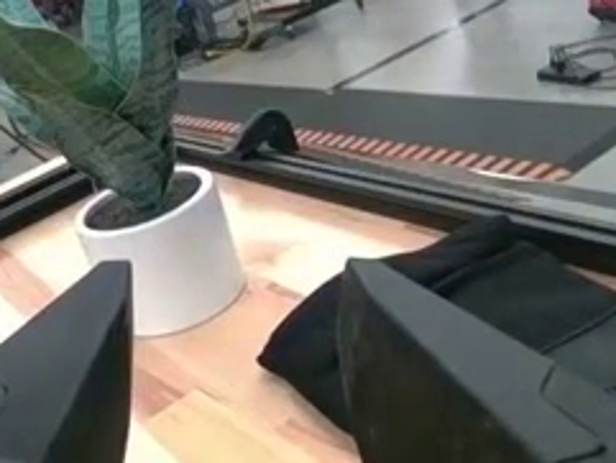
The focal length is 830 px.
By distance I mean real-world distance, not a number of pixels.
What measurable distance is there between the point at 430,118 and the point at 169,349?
2484 mm

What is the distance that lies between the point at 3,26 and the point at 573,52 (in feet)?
9.535

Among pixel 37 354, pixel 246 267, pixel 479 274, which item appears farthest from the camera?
pixel 246 267

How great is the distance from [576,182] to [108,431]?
229.9cm

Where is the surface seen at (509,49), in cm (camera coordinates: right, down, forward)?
(76.3, -70.8, 335.4)

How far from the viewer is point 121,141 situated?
0.489m

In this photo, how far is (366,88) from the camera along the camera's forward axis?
337.4 cm

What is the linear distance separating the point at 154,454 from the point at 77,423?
366 mm

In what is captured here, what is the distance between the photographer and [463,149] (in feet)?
8.592

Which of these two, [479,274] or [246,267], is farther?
[246,267]

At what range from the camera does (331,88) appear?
3.491 metres

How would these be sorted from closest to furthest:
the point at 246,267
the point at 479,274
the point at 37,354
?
the point at 37,354
the point at 479,274
the point at 246,267

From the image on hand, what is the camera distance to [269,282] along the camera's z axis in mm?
550

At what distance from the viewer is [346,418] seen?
15.53 inches

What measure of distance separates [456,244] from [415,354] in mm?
379

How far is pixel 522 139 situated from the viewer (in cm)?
260.1

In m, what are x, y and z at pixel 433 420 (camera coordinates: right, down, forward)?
(0.011, 0.017, 0.082)

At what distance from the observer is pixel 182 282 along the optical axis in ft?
1.692

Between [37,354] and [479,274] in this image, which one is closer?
[37,354]

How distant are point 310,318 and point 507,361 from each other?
14.80 inches

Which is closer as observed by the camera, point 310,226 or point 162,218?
point 162,218

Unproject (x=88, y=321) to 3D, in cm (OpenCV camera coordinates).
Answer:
(-2.2, 0.9, 8.3)

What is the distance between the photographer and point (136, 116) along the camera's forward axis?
1.609 feet
